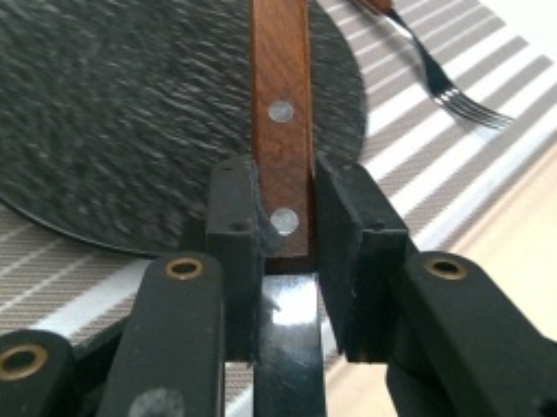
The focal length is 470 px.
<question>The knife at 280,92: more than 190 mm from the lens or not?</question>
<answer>No</answer>
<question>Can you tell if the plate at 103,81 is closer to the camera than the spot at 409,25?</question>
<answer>Yes</answer>
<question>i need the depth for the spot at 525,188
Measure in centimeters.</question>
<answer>28.6 cm</answer>
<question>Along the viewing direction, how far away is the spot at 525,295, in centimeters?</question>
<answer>25.0 cm</answer>
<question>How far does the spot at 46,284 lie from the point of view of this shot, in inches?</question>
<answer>7.0 in</answer>
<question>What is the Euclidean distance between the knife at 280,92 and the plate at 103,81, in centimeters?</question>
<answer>14.9 cm</answer>
